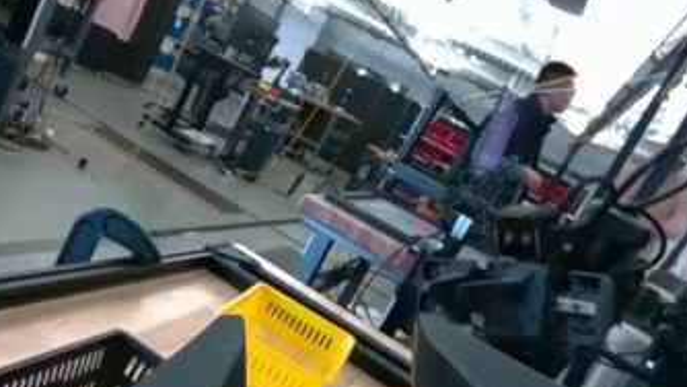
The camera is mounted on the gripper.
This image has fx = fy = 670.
- pixel (249, 136) depth: 5.72 meters
- viewer distance to pixel (56, 186): 3.55 meters
- real distance pixel (186, 7) to pixel (110, 118): 1.15 meters
- camera range gap pixel (118, 141) over pixel (539, 250): 4.58 meters
- distance camera to pixel (110, 118): 5.55 meters
- pixel (371, 11) depth (from camera): 5.46 meters
- pixel (186, 7) range from camera: 5.69 meters
